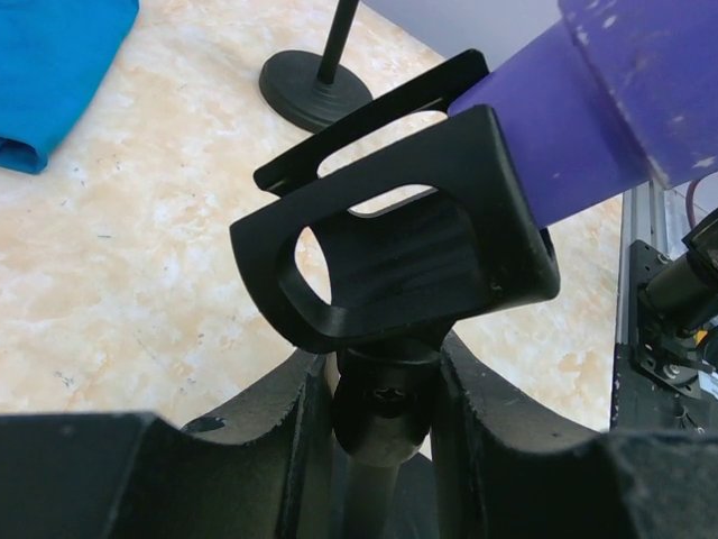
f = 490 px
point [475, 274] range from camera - 8 cm
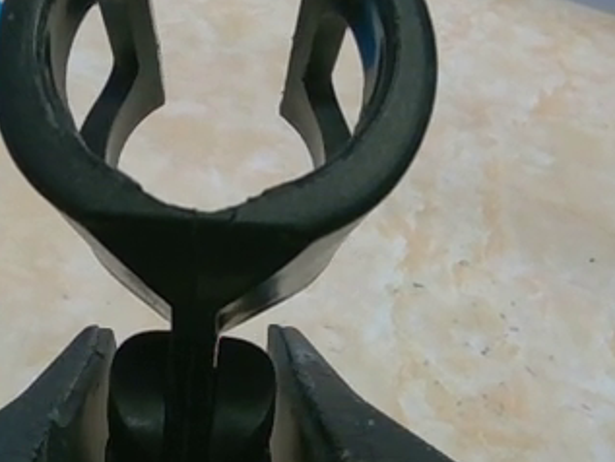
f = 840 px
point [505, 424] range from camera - 32 cm
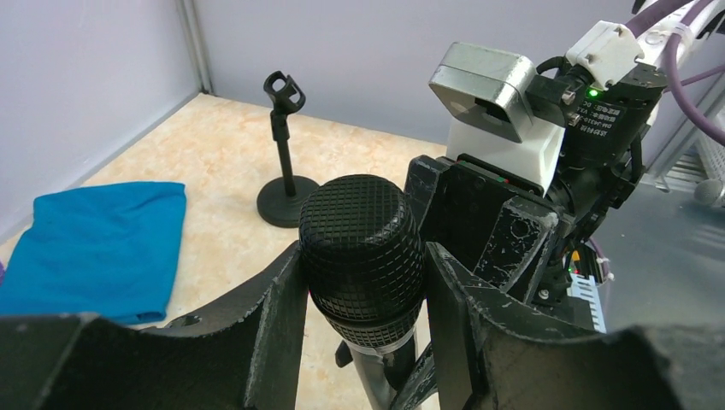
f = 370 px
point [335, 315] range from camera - 13 cm
